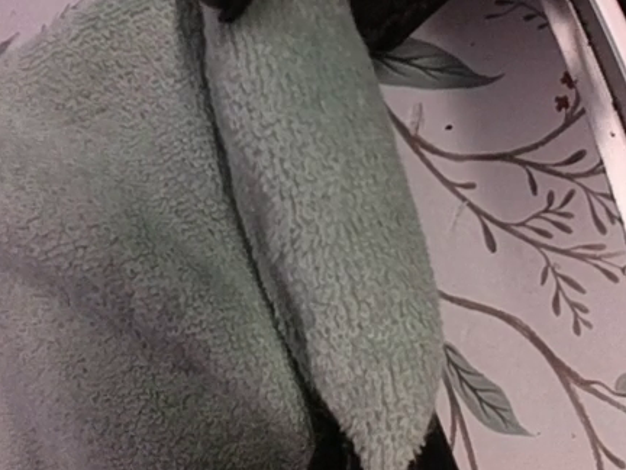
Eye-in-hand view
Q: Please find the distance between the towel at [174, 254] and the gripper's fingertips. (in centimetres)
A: around 5.6 cm
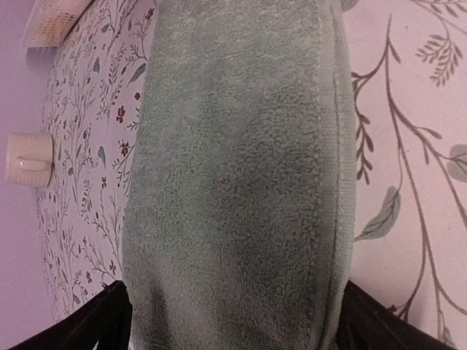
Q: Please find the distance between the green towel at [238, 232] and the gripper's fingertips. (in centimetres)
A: around 3.1 cm
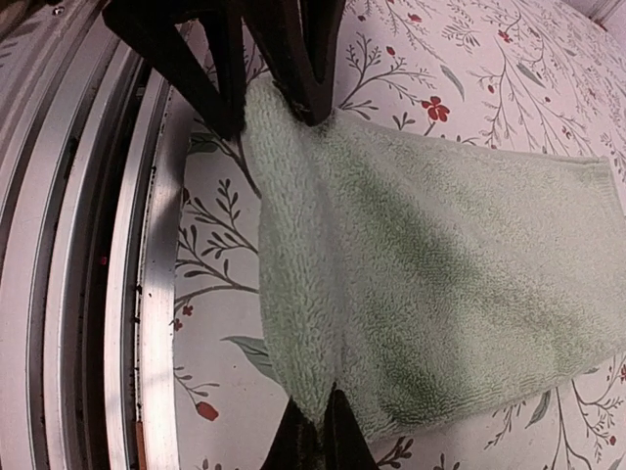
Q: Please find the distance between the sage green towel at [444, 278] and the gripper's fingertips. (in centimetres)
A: around 7.1 cm
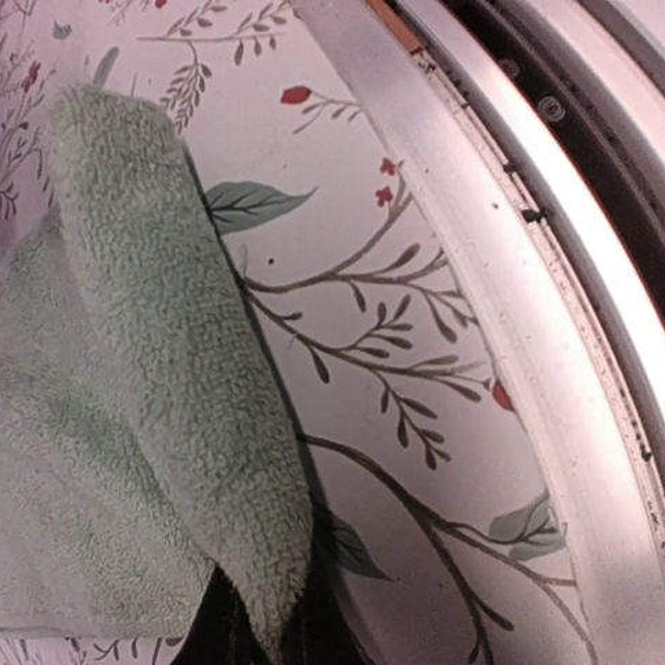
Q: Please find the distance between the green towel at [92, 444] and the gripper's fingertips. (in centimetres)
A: around 5.6 cm
